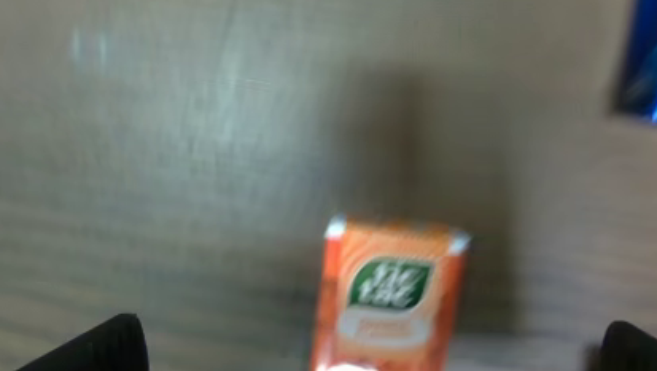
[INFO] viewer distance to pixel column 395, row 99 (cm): 14.6
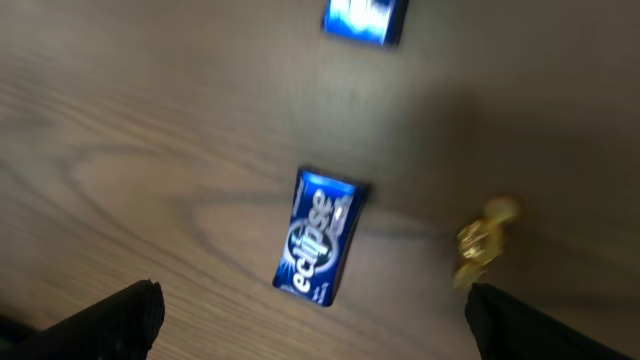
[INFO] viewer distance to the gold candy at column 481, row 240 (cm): 17.1
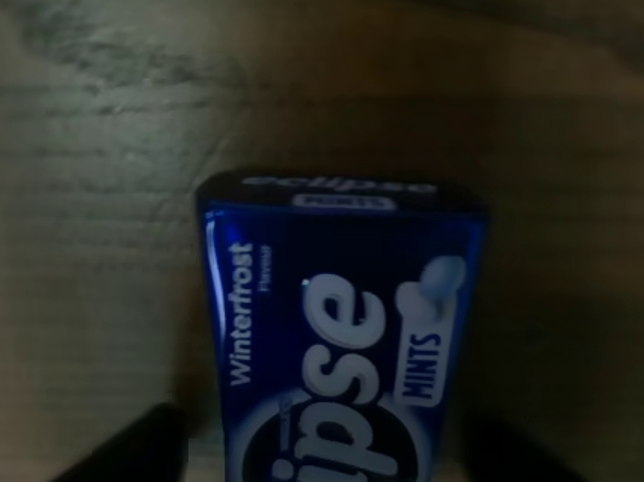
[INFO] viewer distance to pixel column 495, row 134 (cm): 8.1
